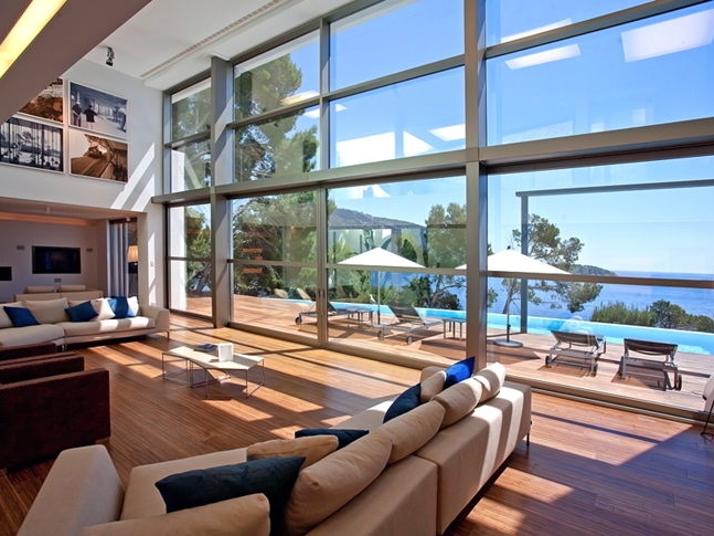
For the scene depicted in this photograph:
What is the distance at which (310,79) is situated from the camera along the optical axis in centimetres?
700

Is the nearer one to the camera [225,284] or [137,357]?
[137,357]

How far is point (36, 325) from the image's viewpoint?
20.6 ft

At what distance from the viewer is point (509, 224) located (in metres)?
4.98

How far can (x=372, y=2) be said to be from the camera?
19.8ft

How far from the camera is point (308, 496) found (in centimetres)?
148

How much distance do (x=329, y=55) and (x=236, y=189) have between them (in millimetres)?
3004

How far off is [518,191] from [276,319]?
16.2ft

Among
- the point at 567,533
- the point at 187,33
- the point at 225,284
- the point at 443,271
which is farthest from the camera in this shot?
the point at 225,284

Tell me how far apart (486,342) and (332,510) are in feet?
13.2

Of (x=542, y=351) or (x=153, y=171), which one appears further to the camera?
(x=153, y=171)

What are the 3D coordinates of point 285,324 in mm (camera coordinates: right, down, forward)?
(-1346, 1056, 7611)

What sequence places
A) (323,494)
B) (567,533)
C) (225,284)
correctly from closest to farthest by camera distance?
1. (323,494)
2. (567,533)
3. (225,284)

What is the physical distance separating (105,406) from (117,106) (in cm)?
779

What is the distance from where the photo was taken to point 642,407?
13.7 feet

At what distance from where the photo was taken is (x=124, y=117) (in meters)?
8.94

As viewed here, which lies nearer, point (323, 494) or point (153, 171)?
point (323, 494)

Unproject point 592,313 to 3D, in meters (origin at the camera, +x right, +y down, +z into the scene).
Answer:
(2.61, 0.50, 4.49)

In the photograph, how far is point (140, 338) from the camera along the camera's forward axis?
24.5 ft

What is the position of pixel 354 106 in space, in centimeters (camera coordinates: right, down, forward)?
(-4, -254, 640)

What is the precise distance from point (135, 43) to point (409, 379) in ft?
24.9

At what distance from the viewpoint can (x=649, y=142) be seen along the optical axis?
384 cm

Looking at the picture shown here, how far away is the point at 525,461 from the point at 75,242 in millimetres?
12983
